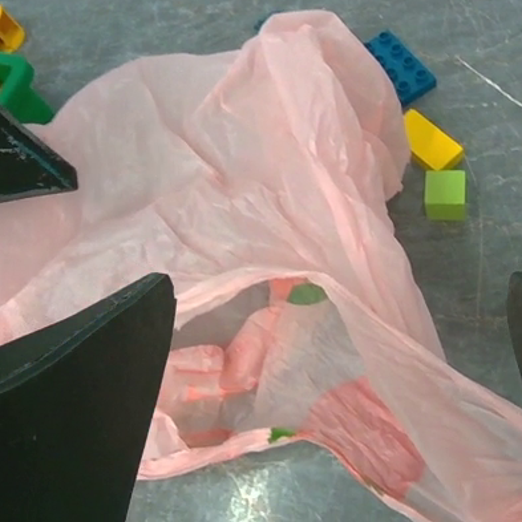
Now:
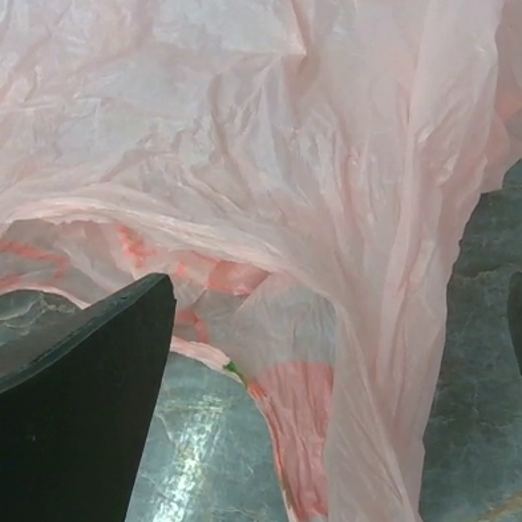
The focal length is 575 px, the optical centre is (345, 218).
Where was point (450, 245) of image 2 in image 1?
moved
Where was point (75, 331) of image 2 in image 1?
on the gripper
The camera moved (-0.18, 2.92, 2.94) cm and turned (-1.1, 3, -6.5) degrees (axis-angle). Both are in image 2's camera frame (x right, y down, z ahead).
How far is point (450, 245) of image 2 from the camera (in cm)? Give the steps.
In image 1: it moved, so can't triangulate
Depth by eye ≈ 21.8 cm
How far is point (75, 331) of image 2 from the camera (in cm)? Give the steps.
In image 1: it moves with the camera, so can't triangulate
Depth by eye ≈ 10.1 cm
